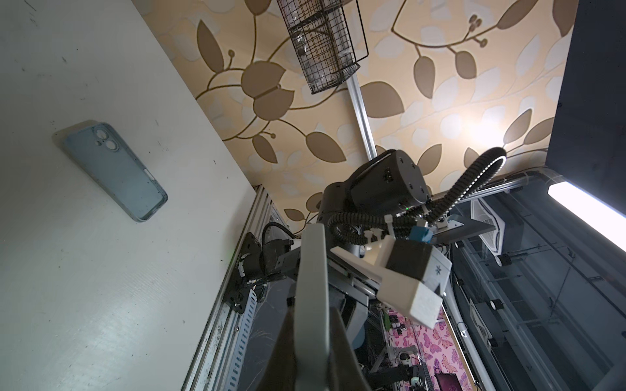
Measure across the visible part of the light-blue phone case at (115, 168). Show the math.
Physical size: about 7.6 cm
Edge pixels: (99, 185), (132, 151)
Size in the image = sqrt((132 - 99)^2 + (185 - 151)^2) = 47 px
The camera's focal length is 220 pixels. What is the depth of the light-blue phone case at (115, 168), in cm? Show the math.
Depth = focal length * physical size / size in the image = 220 * 7.6 / 47 = 35.6 cm
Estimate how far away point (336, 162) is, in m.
0.747
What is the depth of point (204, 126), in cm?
58.9
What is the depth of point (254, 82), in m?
0.621
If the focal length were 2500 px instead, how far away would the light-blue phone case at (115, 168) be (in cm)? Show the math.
Depth = focal length * physical size / size in the image = 2500 * 7.6 / 47 = 404.3 cm
